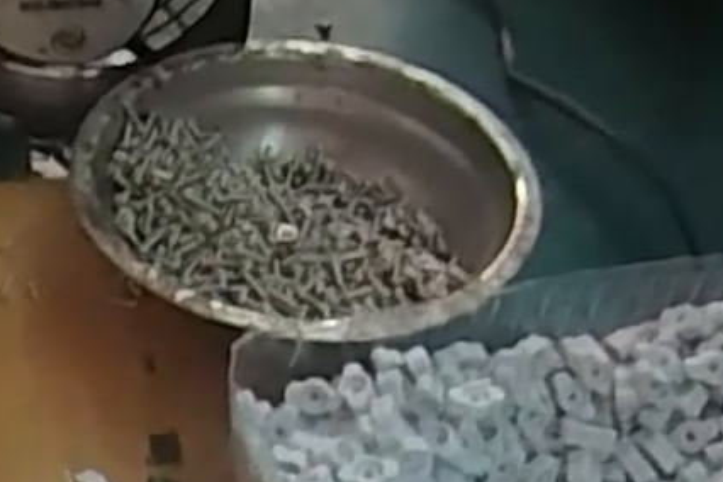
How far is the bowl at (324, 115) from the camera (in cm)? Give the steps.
Endpoints: (74, 142), (541, 229)
True size ≈ 13.7 cm
Size in the image = √((541 - 74)² + (229 - 142)²) = 475 px
Focal length ≈ 1290 px
Distance from the camera = focal length · true size / size in the image = 1290 · 13.7 / 475 = 37.2 cm
